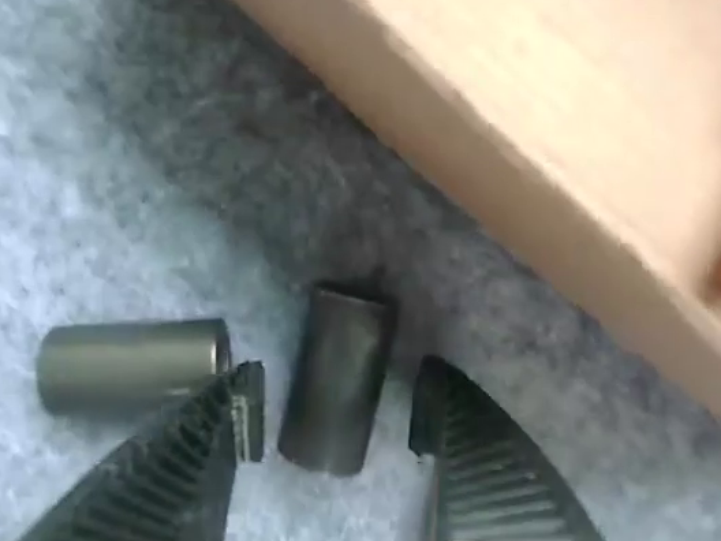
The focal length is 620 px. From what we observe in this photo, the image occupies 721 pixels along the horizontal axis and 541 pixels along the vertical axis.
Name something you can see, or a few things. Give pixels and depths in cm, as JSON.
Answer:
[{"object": "dark sleeve", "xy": [340, 377], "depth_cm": 13.5}]

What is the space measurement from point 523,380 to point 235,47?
0.100m

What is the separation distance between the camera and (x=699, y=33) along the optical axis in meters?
0.137

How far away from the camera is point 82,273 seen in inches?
5.47

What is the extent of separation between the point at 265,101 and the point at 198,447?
7.9 cm

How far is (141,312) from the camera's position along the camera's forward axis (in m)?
0.140

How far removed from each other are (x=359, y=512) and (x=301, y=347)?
4.0cm

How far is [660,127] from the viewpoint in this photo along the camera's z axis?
0.450 ft

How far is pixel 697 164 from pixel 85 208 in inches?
5.30

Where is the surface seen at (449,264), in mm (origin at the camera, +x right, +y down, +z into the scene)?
(20, -1, 142)

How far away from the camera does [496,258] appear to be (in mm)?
142

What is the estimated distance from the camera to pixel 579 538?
84 mm

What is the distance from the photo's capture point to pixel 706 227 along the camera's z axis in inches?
5.43

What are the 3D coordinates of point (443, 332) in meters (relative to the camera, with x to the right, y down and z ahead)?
(0.019, 0.014, 0.142)

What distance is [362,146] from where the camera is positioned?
5.57 inches
